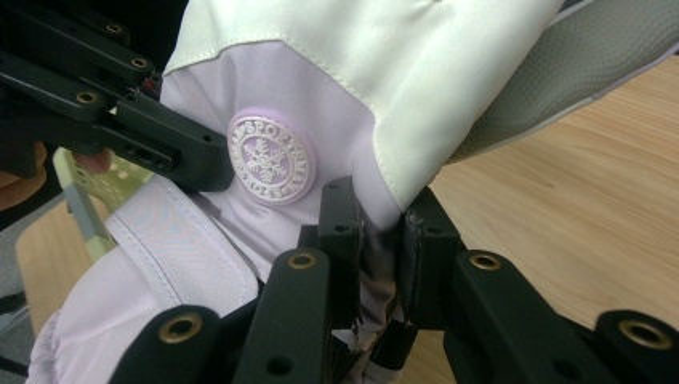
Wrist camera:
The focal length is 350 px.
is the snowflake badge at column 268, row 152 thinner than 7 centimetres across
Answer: yes
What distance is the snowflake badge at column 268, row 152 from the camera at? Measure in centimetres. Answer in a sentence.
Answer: The estimated depth of the snowflake badge at column 268, row 152 from the camera is 10 centimetres.
